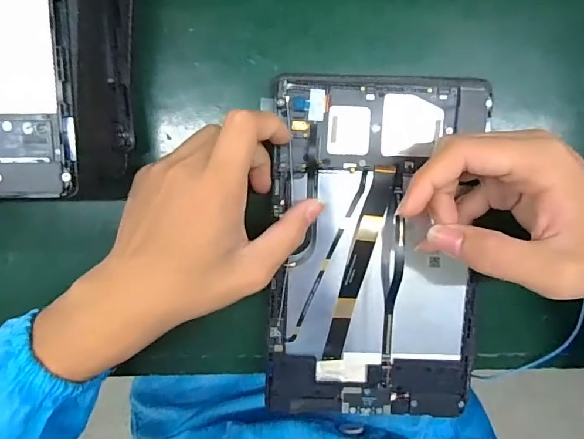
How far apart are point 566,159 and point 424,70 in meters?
0.122

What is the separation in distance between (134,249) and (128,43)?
5.64 inches

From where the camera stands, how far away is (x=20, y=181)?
227mm

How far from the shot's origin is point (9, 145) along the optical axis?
0.737ft

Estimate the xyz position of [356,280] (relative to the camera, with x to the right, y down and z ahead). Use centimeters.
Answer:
(4.7, 4.5, 30.7)

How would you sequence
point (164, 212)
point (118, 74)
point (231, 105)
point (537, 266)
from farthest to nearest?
point (231, 105) > point (118, 74) > point (164, 212) > point (537, 266)

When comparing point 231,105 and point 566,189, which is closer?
point 566,189

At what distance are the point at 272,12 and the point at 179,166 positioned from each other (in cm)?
13.7

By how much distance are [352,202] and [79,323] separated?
192 millimetres

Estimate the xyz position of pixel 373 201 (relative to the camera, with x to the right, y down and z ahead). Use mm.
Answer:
(58, -13, 300)

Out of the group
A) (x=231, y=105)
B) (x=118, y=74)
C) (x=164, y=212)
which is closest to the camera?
(x=164, y=212)

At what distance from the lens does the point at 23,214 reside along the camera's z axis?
0.316 metres

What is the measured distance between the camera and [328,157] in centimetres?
29.8

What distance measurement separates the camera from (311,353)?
315 mm

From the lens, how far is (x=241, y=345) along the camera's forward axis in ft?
1.067

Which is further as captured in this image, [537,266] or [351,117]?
[351,117]

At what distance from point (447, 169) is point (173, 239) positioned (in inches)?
6.26

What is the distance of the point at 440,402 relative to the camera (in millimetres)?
316

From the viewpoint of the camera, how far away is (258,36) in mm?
301

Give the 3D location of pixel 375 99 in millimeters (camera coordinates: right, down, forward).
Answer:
(58, -84, 294)

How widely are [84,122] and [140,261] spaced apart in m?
0.084

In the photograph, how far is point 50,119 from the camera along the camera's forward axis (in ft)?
0.737
